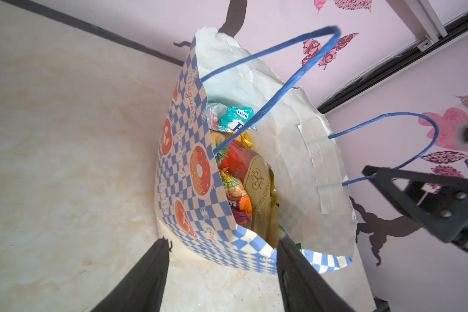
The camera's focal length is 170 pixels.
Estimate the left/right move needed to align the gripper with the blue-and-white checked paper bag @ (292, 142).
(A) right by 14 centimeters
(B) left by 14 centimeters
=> (A)
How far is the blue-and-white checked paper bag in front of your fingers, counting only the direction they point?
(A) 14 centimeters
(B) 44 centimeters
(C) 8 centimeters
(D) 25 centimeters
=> (D)
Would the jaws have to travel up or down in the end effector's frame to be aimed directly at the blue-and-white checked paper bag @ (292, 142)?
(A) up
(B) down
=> (B)
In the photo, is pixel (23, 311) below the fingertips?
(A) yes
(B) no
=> (A)
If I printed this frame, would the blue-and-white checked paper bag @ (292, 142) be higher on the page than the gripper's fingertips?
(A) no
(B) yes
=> (B)
